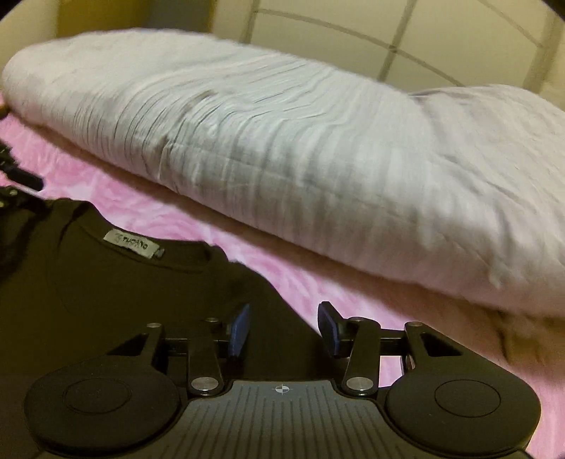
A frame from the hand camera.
Say which is more distant from the camera: the spot at column 288, row 47 or the spot at column 305, row 313. Return JSON. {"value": "spot at column 288, row 47"}
Compute the depth of the spot at column 120, row 260 in camera coordinates. Answer in cm. Return JSON. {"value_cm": 17.5}
Is the spot at column 173, row 172 further away from the camera than the spot at column 90, row 250? Return JSON. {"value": true}
Please give distance of the spot at column 90, row 250 from the spot at column 153, row 86. Answer in cm. Return JSON. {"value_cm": 19.7}
Which of the spot at column 153, row 86 or the spot at column 300, row 357 is the shorter distance from the camera? Return JSON. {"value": "spot at column 300, row 357"}
